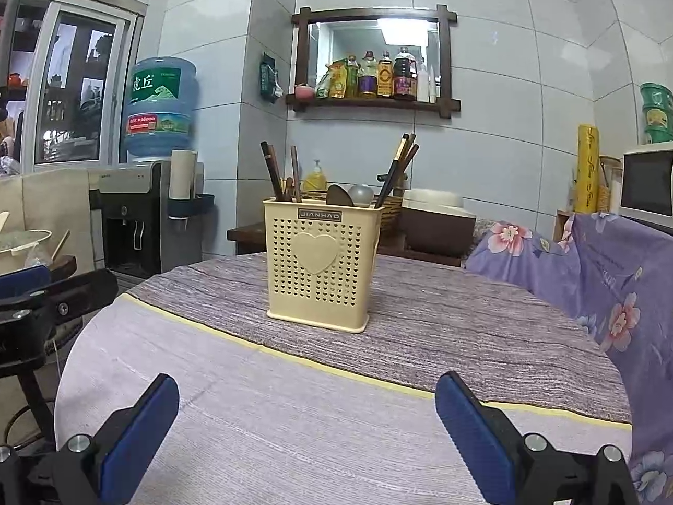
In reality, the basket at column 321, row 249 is 13 cm wide.
